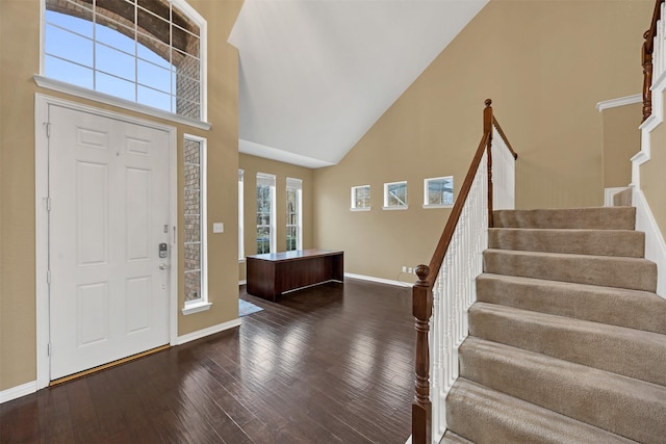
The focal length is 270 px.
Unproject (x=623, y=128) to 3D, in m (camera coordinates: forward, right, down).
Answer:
(2.99, 3.20, -1.03)

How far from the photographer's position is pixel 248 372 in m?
2.47

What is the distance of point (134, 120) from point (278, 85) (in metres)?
2.37

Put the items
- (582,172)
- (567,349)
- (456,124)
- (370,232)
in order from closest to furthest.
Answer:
(567,349)
(582,172)
(456,124)
(370,232)

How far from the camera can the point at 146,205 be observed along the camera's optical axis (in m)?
2.83

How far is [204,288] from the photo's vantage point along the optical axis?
3301 millimetres

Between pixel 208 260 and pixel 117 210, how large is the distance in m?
1.06

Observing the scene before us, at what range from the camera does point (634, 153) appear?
294 cm

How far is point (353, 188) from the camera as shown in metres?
6.57

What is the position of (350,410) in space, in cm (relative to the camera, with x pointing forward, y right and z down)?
(198, 12, 137)

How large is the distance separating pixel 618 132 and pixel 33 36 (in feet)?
18.7

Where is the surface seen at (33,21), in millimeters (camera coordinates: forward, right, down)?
(2201, -2419, -1624)

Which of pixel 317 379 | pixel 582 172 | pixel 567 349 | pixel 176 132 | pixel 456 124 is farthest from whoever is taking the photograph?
pixel 456 124

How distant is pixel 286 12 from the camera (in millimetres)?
3688

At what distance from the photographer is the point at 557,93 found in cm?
391

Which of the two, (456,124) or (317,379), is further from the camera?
(456,124)

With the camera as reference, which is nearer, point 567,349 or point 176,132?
point 567,349

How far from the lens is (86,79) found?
251 centimetres

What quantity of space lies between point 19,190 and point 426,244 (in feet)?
17.6

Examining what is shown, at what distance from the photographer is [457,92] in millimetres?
4871

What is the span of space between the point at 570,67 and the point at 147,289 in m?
6.08

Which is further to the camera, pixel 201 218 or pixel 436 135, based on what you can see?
pixel 436 135

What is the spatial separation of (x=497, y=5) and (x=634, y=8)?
1.70 meters
